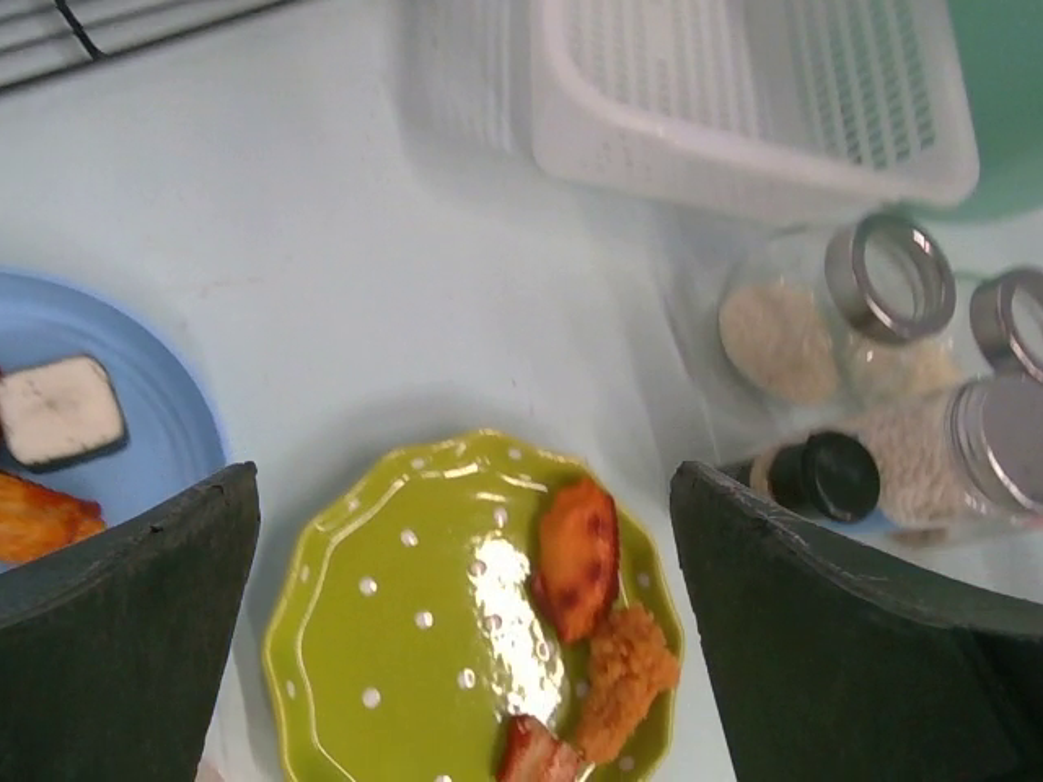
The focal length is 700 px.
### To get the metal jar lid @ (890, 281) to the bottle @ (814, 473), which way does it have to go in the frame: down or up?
Down

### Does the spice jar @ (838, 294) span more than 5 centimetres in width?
Yes

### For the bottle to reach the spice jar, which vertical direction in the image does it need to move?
Up

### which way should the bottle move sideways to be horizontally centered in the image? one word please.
Left

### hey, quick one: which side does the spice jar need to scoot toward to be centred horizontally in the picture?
Left

